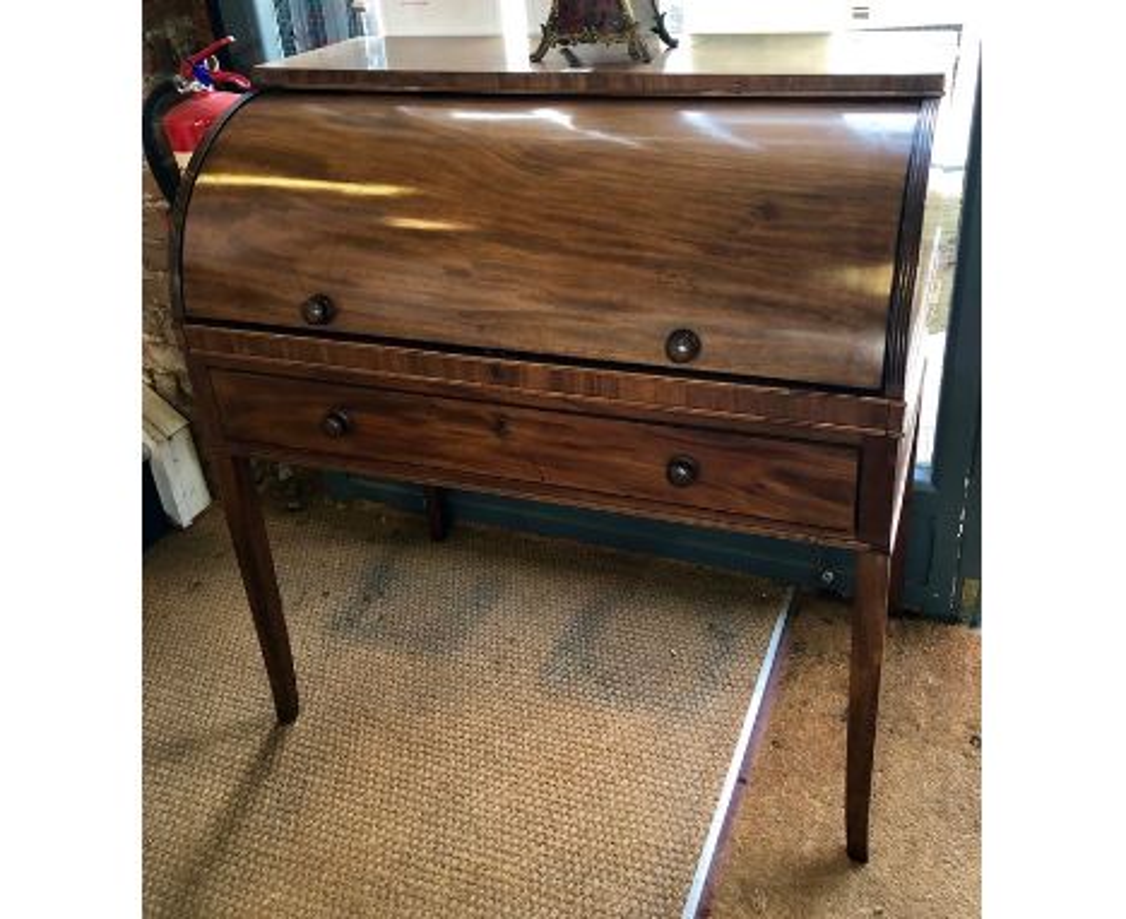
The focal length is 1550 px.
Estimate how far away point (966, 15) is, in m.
2.16
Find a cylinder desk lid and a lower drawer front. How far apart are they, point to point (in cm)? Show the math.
Cylinder desk lid: at (571, 200), depth ≈ 184.5 cm
Lower drawer front: at (544, 448), depth ≈ 194.8 cm
Offset in the image plane ≈ 29.5 cm
Depth offset = 194.8 - 184.5 = 10.3 cm
Straight-line distance = √(offset in the image plane² + depth offset²) = √(29.5² + 10.3²) = 31.2 cm
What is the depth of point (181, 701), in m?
2.52
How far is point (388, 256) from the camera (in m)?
1.91
